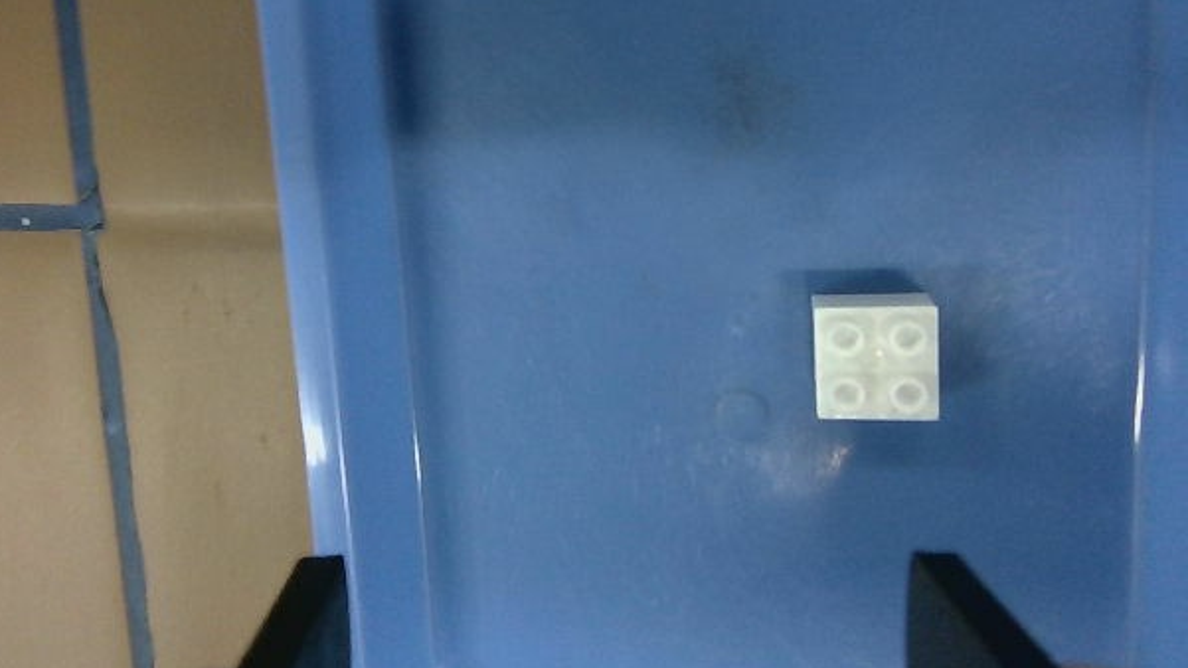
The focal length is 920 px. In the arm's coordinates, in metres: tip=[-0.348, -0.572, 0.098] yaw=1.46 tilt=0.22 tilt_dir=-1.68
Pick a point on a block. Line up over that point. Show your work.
Block: pixel (874, 340)
Spot straight below the gripper: (695, 376)
Gap right in the picture ≈ 0.049 m
Gap up in the picture ≈ 0.018 m
Picture right, in the arm's axes = (cos(yaw), sin(yaw)) = (cos(1.46), sin(1.46)) = (0.111, 0.994)
Picture up, in the arm's axes = (-sin(yaw), cos(yaw)) = (-0.994, 0.111)
Move = gap right × picture right + gap up × picture up = 0.049 × (0.111, 0.994) + 0.018 × (-0.994, 0.111) = (-0.012, 0.051) m
Goal = tip + move = (-0.348, -0.572) + (-0.012, 0.051) = (-0.360, -0.521) m
Length of the move = √((-0.012)² + 0.051²) = 0.052 m
Lined up before moving (within 0.02 m)? 0.052 ≥ 0.02, so no
